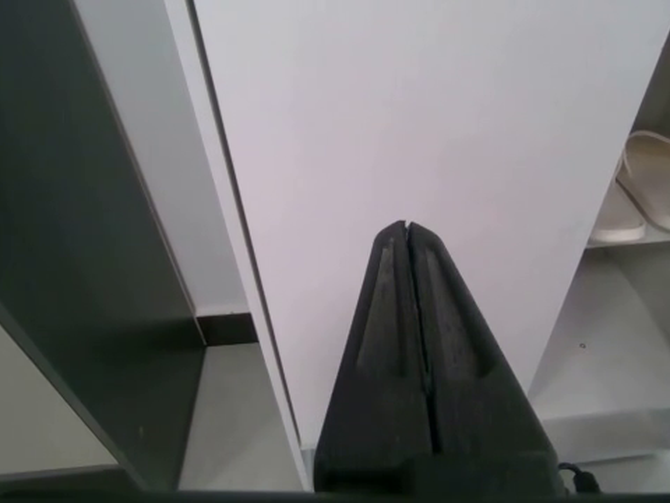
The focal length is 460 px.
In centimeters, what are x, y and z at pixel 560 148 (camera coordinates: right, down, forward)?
(13.6, -6.2, 26.9)

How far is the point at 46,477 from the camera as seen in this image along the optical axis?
510 mm

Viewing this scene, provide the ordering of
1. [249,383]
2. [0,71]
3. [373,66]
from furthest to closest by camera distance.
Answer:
[249,383] → [0,71] → [373,66]

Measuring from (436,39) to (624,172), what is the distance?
0.356m

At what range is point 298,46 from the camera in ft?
0.731

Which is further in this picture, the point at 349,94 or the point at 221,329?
the point at 221,329

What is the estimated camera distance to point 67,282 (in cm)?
41.8

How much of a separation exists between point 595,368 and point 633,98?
0.408 m

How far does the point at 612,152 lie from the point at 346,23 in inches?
7.08

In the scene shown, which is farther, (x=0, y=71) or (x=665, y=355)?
(x=665, y=355)

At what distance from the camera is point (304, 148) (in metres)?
0.258

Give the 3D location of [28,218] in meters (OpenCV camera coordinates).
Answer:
(-0.236, -0.025, 0.375)

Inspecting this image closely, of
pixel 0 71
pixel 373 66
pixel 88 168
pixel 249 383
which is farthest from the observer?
pixel 249 383

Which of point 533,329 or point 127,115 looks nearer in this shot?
point 533,329

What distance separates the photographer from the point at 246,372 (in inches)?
29.26

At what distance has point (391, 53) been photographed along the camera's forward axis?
0.747 feet

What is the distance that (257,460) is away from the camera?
25.37 inches

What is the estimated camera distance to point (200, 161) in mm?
575

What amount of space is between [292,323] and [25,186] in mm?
231

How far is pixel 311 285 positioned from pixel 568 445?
0.454m

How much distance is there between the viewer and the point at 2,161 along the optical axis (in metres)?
0.352

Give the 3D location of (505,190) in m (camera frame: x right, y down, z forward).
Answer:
(0.109, -0.039, 0.288)

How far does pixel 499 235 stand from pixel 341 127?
0.450ft
